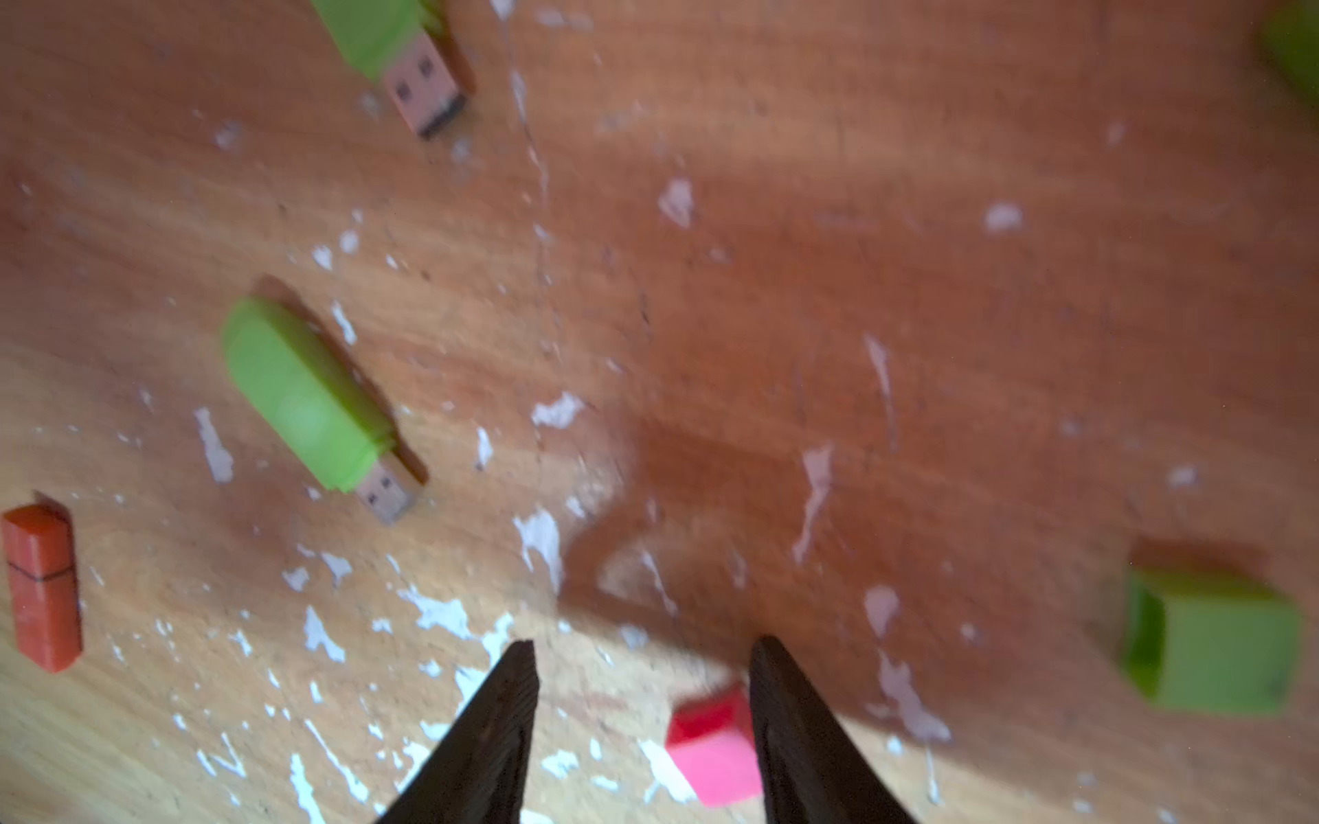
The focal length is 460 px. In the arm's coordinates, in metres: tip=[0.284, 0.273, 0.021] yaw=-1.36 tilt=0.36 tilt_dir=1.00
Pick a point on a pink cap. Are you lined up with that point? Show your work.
Pink cap: at (712, 746)
Spot straight below the gripper: (657, 639)
Offset right in the picture ≈ 0.013 m
Offset up in the picture ≈ -0.019 m
Picture right, in the arm's axes = (cos(yaw), sin(yaw)) = (cos(-1.36), sin(-1.36)) = (0.209, -0.978)
Picture up, in the arm's axes = (-sin(yaw), cos(yaw)) = (0.978, 0.209)
Move = offset right * picture right + offset up * picture up = 0.013 * (0.209, -0.978) + (-0.019) * (0.978, 0.209) = (-0.016, -0.017) m
Target = tip + move = (0.284, 0.273) + (-0.016, -0.017) = (0.268, 0.256) m
Distance to move = sqrt((-0.016)^2 + (-0.017)^2) = 0.023 m
Lined up (within 0.02 m)? 0.023 >= 0.02, so no
